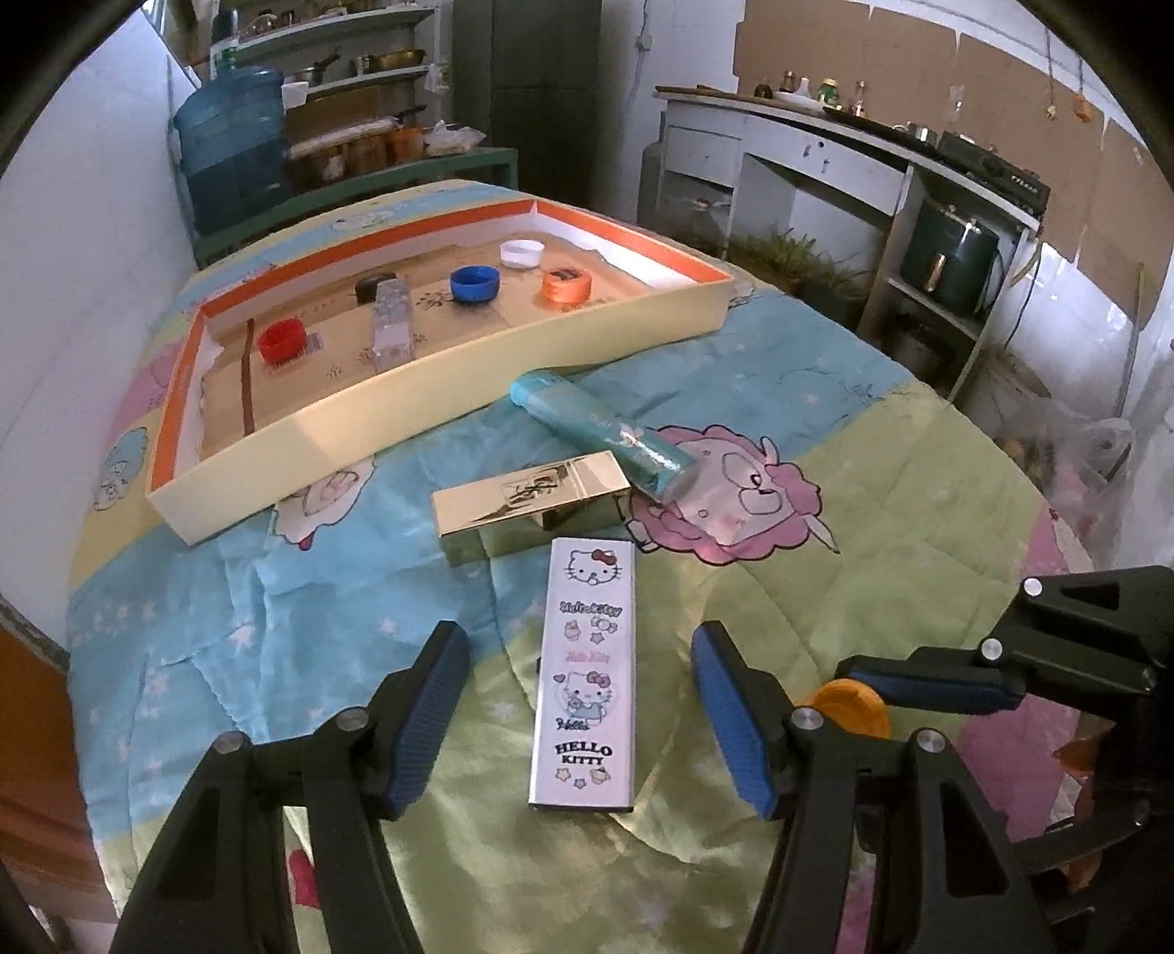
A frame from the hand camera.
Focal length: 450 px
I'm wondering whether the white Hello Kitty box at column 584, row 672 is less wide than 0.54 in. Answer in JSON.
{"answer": false}
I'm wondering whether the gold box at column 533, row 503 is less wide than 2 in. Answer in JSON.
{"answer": true}
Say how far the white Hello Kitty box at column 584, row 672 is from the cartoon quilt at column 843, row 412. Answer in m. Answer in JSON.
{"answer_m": 0.186}
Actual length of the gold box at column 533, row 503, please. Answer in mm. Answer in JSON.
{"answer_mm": 59}
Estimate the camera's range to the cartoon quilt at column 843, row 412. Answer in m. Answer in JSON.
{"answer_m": 0.199}
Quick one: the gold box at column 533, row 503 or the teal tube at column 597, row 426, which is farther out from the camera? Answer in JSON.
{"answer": "teal tube"}
